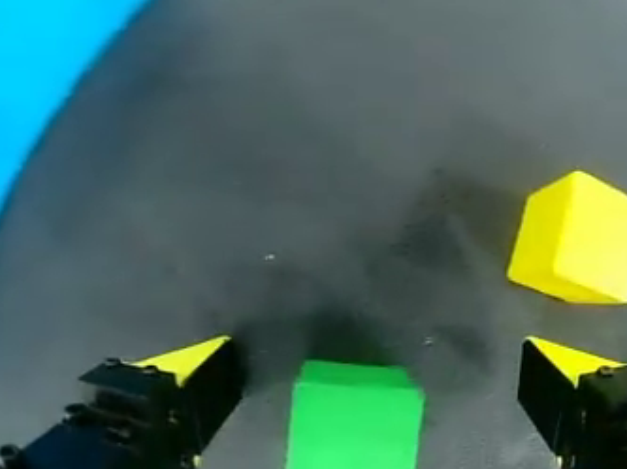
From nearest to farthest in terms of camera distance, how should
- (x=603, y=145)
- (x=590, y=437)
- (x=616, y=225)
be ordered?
(x=590, y=437) < (x=616, y=225) < (x=603, y=145)

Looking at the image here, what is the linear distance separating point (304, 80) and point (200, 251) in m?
0.063

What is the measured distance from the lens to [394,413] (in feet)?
0.264

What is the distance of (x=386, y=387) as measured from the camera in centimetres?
8.3

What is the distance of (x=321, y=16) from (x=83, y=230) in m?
0.112

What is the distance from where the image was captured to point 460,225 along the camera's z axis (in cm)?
11.2

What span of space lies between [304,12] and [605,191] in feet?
0.379

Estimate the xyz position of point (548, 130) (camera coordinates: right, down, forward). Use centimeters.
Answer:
(7.8, -3.5, 11.3)

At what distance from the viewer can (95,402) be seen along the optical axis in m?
0.069

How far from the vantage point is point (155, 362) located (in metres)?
0.089

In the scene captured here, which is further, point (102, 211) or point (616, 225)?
point (102, 211)

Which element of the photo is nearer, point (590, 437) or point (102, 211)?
point (590, 437)

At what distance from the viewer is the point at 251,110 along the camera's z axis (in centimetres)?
12.3

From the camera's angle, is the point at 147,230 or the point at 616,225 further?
the point at 147,230

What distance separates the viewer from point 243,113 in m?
0.123

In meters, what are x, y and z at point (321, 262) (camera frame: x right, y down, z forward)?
(0.002, 0.008, 0.114)

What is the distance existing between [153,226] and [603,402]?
4.97 inches

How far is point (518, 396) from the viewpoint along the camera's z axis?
97 millimetres

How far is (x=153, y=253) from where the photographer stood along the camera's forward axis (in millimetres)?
118

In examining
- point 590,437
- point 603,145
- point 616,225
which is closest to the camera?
point 590,437

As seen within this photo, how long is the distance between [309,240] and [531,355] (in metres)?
0.070

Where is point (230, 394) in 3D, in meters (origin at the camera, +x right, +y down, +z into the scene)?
(-0.025, 0.045, 0.105)

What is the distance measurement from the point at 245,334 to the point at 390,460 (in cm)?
5.4
